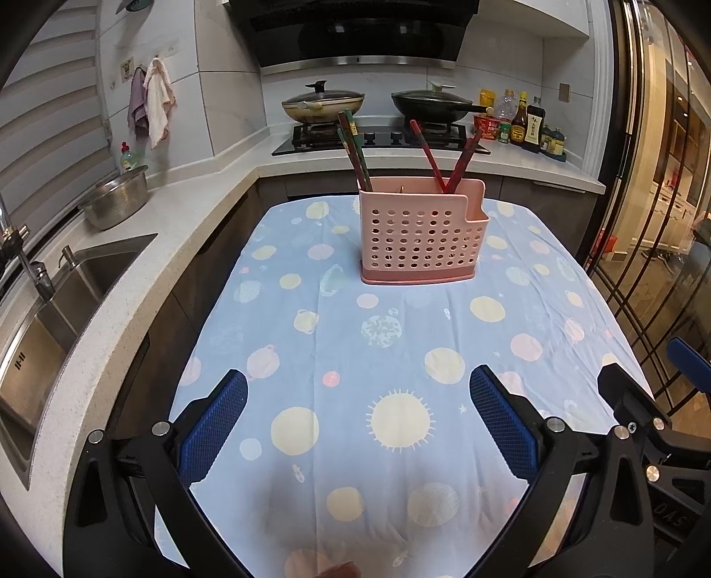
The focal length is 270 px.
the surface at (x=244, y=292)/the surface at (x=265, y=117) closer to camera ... The surface at (x=244, y=292).
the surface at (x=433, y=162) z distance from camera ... 0.343 metres.
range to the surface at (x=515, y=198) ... 0.802 metres.
